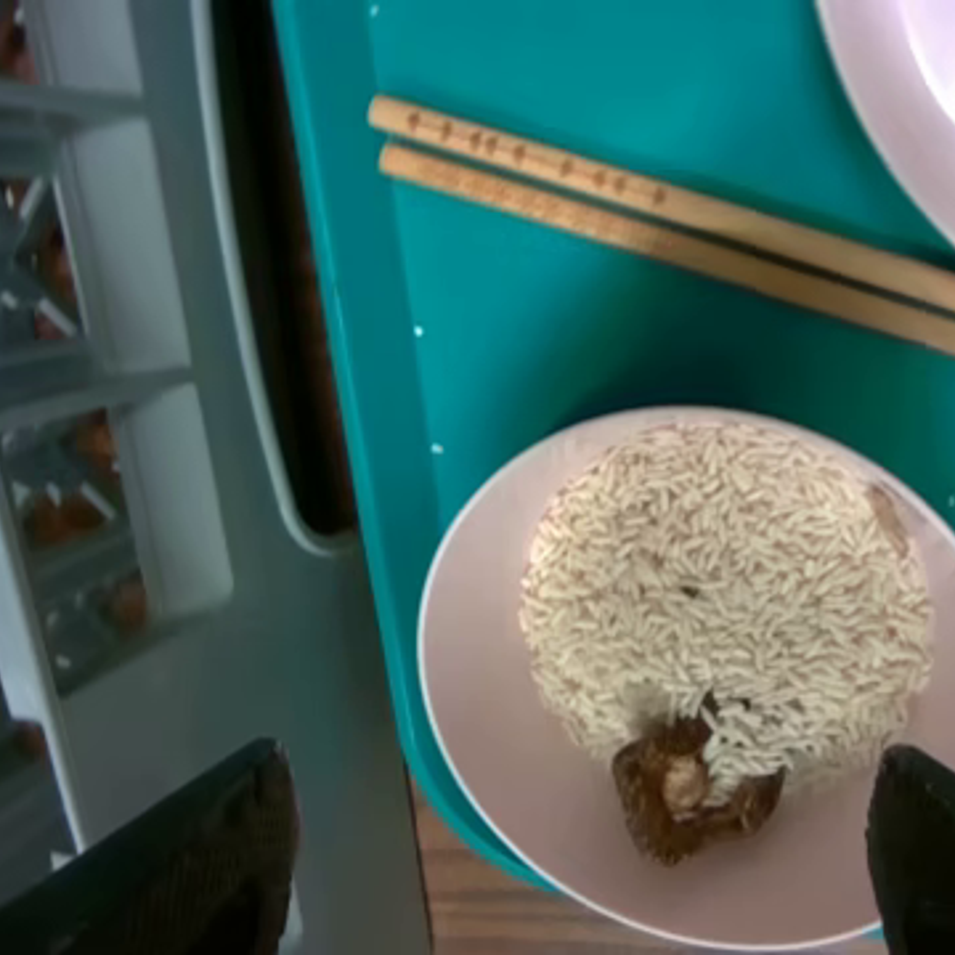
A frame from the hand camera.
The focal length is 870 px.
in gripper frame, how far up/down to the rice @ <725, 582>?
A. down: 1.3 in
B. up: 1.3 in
A
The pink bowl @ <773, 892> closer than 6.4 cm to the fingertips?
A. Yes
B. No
B
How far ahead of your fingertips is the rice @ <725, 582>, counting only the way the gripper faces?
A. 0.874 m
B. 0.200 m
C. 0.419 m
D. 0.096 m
D
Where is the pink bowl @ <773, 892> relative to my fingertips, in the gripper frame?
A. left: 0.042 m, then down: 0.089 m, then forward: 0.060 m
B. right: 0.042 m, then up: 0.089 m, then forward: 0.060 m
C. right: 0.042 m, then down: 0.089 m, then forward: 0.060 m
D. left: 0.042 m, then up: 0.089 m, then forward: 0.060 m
C
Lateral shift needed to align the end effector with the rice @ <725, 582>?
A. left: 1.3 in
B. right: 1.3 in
B
